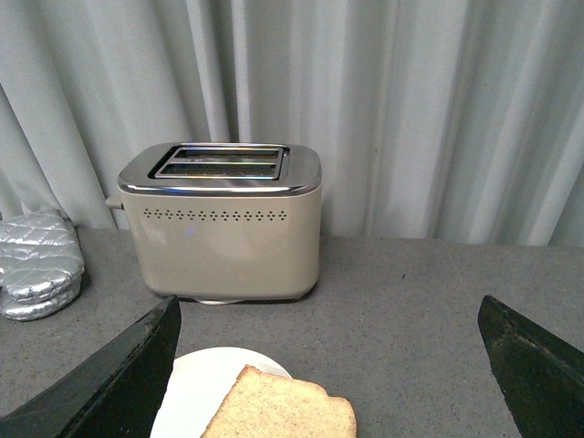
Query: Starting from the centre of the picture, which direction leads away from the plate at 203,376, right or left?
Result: right
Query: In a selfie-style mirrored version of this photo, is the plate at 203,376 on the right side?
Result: yes
